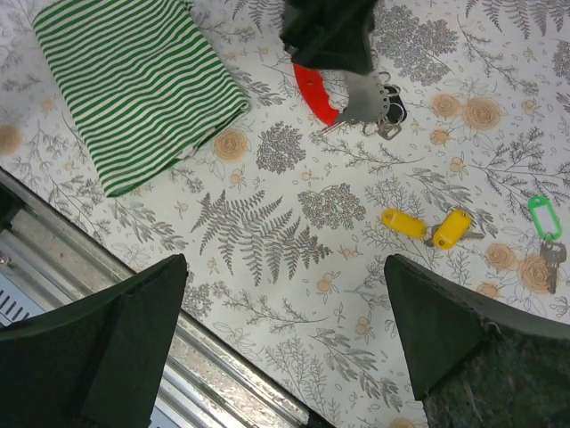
1. How far must the fingertips go to be at the green-striped cloth @ (149, 91)? Round it. Reply in plain English.
The gap is 37 cm.
2. Tell me the distance from the viewpoint to the green-tagged key @ (545, 218). Round it. Reply in plain English.
Approximately 36 cm.
3. From the wrist camera view, is the red strap @ (309, 80) on the gripper's left side? (yes/no)
No.
4. Determine if the green-tagged key @ (545, 218) is positioned left of the end effector. (yes/no)
No.
5. After a 55 cm push forward along its pointing axis, is the end effector still shy of the red strap @ (309, 80)? (yes/no)
No.
